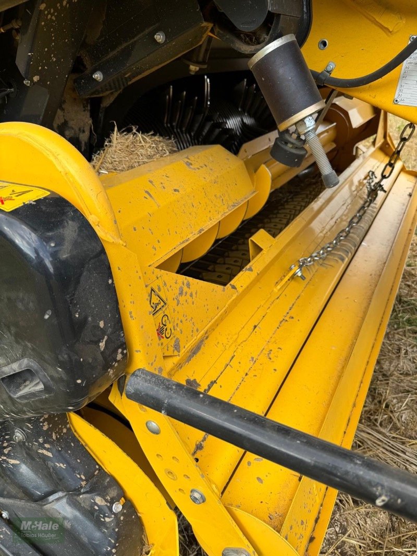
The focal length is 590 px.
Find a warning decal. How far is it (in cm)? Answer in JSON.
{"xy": [160, 312], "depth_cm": 107.2}
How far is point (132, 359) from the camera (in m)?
0.977
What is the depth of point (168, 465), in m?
1.039
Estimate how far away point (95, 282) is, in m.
0.898
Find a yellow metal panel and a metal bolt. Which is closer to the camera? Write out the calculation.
Yellow metal panel: at (269, 320), depth ≈ 145.5 cm
Metal bolt: at (317, 150), depth ≈ 119.8 cm
Compare the depths: 119.8 < 145.5
Answer: metal bolt
